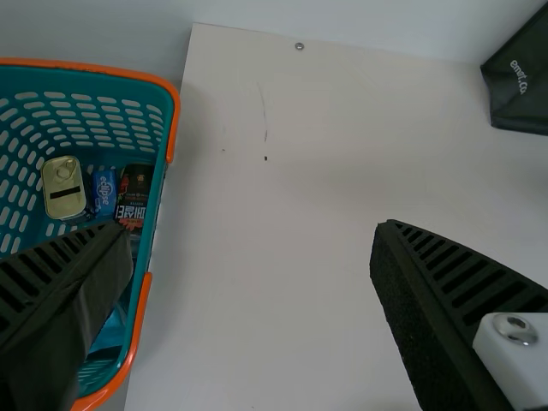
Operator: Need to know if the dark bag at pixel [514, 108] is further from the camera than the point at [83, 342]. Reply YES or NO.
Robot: YES.
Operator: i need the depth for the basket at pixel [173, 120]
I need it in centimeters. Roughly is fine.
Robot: ~38 cm.
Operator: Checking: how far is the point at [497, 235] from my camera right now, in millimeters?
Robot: ~465 mm.
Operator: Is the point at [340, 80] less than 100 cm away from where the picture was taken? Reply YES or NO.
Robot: YES.
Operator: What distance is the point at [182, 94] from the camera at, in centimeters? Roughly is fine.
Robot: ~47 cm.
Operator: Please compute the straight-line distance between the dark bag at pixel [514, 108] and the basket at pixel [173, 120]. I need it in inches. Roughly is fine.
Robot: ~19 in.
